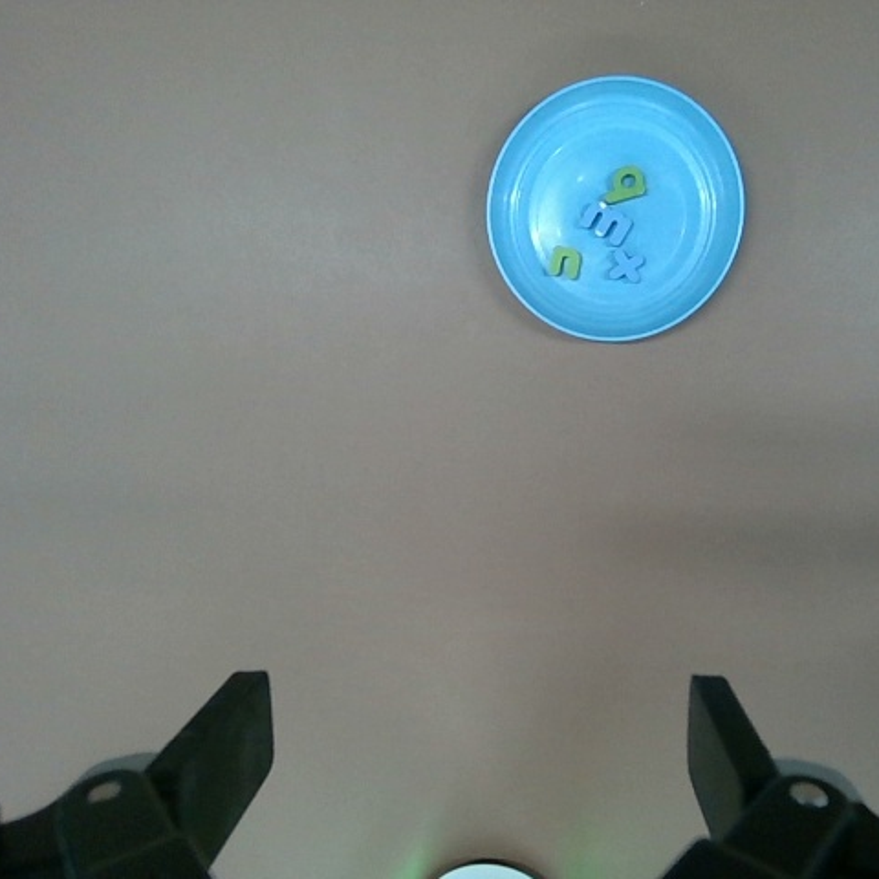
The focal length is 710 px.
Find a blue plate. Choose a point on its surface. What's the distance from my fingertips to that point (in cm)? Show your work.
Where the fingertips would meet: pixel (479, 715), depth ~ 16.4 cm
Blue plate: pixel (618, 200), depth ~ 56.4 cm
Ahead = object depth - fingertip depth = 56.4 - 16.4 = 40.0 cm
Right of the fingertips ~ 8.5 cm
Down from the fingertips ~ -25.9 cm
Straight-line distance = sqrt(ahead**2 + right**2 + down**2) = sqrt(40.0**2 + 8.5**2 + (-25.9)**2) = 48.4 cm
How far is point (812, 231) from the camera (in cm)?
56.9
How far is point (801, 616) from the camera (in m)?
0.626
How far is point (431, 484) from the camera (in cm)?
62.2
